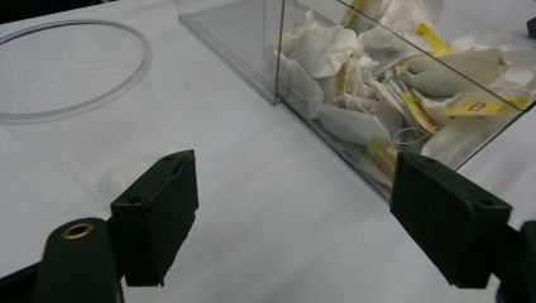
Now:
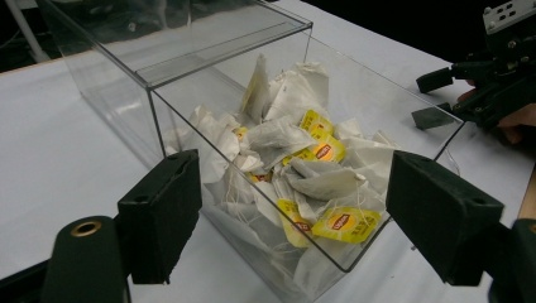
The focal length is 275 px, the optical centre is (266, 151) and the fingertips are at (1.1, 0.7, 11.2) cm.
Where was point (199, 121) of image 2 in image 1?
[308, 27]
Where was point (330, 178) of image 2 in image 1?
[468, 62]
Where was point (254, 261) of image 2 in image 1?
[358, 162]
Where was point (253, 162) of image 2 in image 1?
[368, 61]
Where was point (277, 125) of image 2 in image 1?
[394, 28]
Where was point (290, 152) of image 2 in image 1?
[404, 56]
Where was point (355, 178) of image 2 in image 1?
[500, 62]
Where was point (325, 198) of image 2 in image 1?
[449, 94]
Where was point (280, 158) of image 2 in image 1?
[392, 63]
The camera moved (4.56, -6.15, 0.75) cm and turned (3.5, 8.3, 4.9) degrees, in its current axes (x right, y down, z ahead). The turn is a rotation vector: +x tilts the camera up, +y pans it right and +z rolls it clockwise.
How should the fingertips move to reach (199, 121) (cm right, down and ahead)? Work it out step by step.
Match in image 1: (308, 27)
Lens distortion: small
Without the rotation = (308, 27) rotated by (-3.5, -8.3, -4.9) degrees = (258, 46)
Disparity in y = 46 - 121 = -75 px
Pixels from centre = 46 - 151 = -105 px
Depth = (focal length × move down - pixels from centre × move ahead) / disparity = (275 × (-6.15) - (-105) × 0.75) / (-75) = (-1691.25 - (-78.75)) / (-75) = -1612.5 / (-75) = 21.5 cm
Right of the camera = (x - centre x) × depth / focal length = (199 - 266) × 21.5 / 275 = -5.2 cm
Down from the camera = (y - centre y) × depth / focal length = (121 - 151) × 21.5 / 275 = -2.3 cm
Offset = (right, down, depth) - fingertips = (-5.2, -2.3, 21.5) - (1.1, 0.7, 11.2) = (-6.3, -3.0, 10.3) cm
Between the fingers? no
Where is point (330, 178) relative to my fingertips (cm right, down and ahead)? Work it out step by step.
Match in image 1: (468, 62)
Lens distortion: small
Without the rotation = (468, 62) rotated by (-3.5, -8.3, -4.9) degrees = (403, 73)
Disparity in y = 73 - 178 = -105 px
Pixels from centre = 73 - 151 = -78 px
Depth = (focal length × move down - pixels from centre × move ahead) / disparity = (275 × (-6.15) - (-78) × 0.75) / (-105) = (-1691.25 - (-58.5)) / (-105) = -1632.75 / (-105) = 15.6 cm
Right of the camera = (x - centre x) × depth / focal length = (330 - 266) × 15.6 / 275 = 3.6 cm
Down from the camera = (y - centre y) × depth / focal length = (178 - 151) × 15.6 / 275 = 1.5 cm
Offset = (right, down, depth) - fingertips = (3.6, 1.5, 15.6) - (1.1, 0.7, 11.2) = (2.5, 0.8, 4.4) cm
Between the fingers? no
